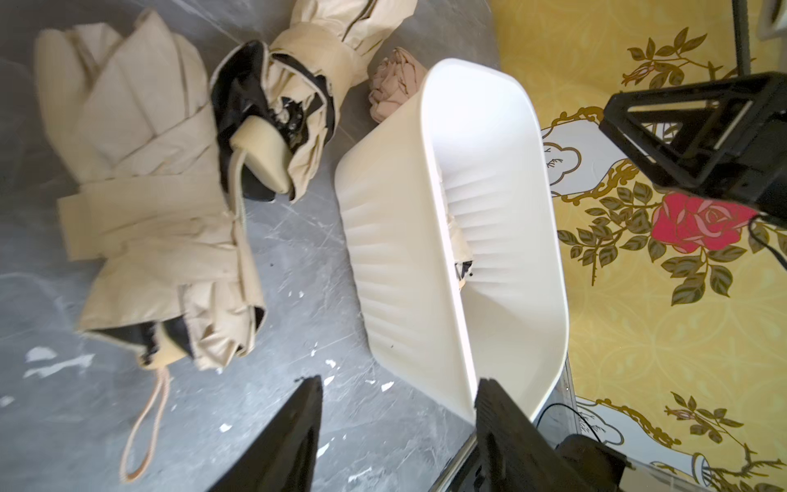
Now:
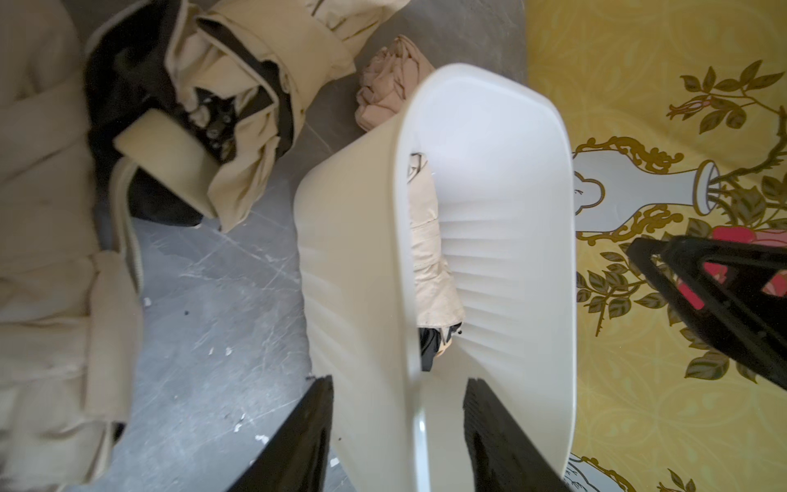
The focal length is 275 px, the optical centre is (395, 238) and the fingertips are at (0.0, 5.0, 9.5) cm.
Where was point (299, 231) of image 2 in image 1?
[340, 202]
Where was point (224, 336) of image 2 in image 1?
[297, 283]
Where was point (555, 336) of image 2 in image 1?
[544, 258]
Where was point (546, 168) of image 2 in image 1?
[519, 129]
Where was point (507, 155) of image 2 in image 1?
[489, 124]
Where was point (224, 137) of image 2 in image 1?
[297, 129]
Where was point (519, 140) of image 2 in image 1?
[496, 110]
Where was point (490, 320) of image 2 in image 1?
[493, 260]
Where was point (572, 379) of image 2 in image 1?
[562, 295]
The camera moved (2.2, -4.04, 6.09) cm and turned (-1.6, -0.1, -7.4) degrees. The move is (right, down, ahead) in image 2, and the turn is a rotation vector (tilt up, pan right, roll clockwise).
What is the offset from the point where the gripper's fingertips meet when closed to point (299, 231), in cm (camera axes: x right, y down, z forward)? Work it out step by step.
In image 1: (340, 202)
Lens distortion: small
Without the rotation = (340, 202) rotated by (1.6, 0.1, 7.4) degrees = (346, 187)
Shift in x = 346 - 299 = 47 px
Pixels from centre = 346 - 395 = -49 px
Depth = (focal length * move right - pixels from centre * move ahead) / shift = (275 * 2.2 - (-49) * 6.09) / 47 = (605 - (-298.41)) / 47 = 903.41 / 47 = 19.2 cm
Right of the camera = (x - centre x) * depth / focal length = (299 - 395) * 19.2 / 275 = -6.7 cm
Down from the camera = (y - centre y) * depth / focal length = (231 - 238) * 19.2 / 275 = -0.5 cm
Offset = (right, down, depth) - fingertips = (-6.7, -0.5, 19.2) - (0.0, 5.0, 9.5) = (-6.7, -5.5, 9.7) cm
Between the fingers? no
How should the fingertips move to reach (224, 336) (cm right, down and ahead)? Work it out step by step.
In image 1: (297, 283)
Lens distortion: small
Without the rotation = (297, 283) rotated by (1.6, 0.1, 7.4) degrees = (293, 262)
Shift in y = 262 - 336 = -74 px
Pixels from centre = 262 - 238 = 24 px
Depth = (focal length * move down - pixels from centre * move ahead) / shift = (275 * (-4.04) - 24 * 6.09) / (-74) = (-1111 - 146.16) / (-74) = -1257.16 / (-74) = 17.0 cm
Right of the camera ~ -10.6 cm
Down from the camera ~ 5.7 cm
Offset = (right, down, depth) - fingertips = (-10.6, 5.7, 17.0) - (0.0, 5.0, 9.5) = (-10.6, 0.7, 7.5) cm
Between the fingers? no
